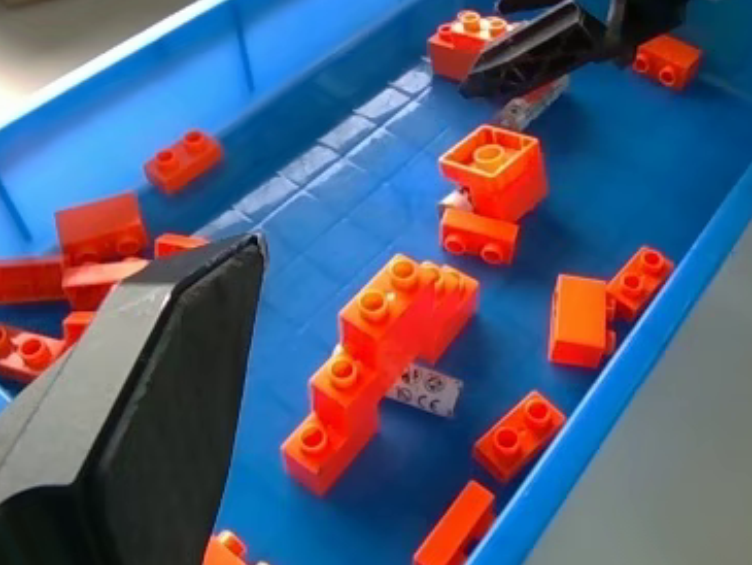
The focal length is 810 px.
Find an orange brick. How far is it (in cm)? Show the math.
Position in the image: (534, 423)
Endpoints: (485, 469), (551, 404)
Size in the image = sqrt((551 - 485)^2 + (469 - 404)^2) = 93 px
Actual size ≈ 3.0 cm
Depth = focal length * actual size / size in the image = 810 * 3.0 / 93 = 26.1 cm
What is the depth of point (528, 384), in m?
0.286
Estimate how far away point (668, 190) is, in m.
0.351
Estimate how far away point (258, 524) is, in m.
0.250
